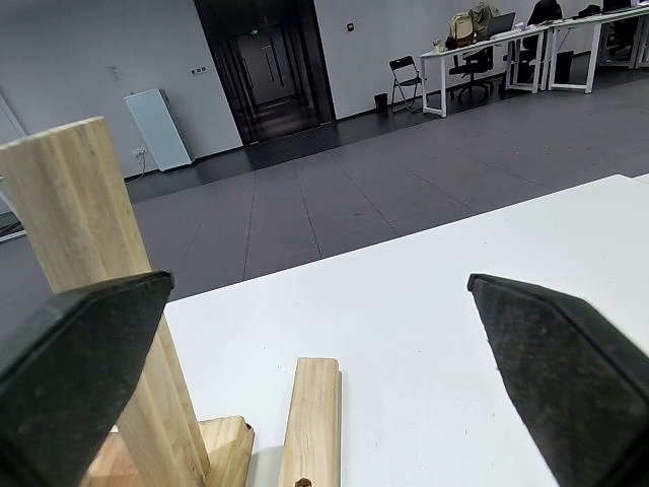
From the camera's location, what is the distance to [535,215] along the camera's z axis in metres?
0.407

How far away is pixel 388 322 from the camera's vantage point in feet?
1.023

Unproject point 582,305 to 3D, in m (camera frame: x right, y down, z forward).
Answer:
(0.053, 0.009, 0.063)

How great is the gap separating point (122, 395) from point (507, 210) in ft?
1.595

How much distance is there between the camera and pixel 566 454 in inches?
2.37

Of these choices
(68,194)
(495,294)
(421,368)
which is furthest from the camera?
(421,368)

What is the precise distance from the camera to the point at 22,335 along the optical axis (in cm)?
5.4

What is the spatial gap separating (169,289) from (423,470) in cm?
19.5

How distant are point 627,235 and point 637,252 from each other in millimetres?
32

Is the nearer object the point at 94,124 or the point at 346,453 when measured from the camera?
the point at 94,124

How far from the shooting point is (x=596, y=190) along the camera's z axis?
422 millimetres

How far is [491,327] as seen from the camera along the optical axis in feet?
0.284

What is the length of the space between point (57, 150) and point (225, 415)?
0.772 ft

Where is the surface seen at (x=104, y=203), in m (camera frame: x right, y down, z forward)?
(-0.084, -0.022, 0.119)

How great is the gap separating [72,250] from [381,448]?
21.3cm

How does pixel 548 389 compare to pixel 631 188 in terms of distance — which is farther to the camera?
pixel 631 188

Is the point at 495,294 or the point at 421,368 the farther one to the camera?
the point at 421,368

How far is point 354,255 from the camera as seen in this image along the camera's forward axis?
0.427 meters

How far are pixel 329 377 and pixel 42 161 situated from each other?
0.223 metres

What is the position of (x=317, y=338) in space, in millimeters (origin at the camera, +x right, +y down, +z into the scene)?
(-5, 79, 317)

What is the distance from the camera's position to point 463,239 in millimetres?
400

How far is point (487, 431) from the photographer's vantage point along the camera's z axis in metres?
0.206

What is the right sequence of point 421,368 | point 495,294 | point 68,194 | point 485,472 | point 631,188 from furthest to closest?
point 631,188 > point 421,368 > point 485,472 > point 68,194 > point 495,294
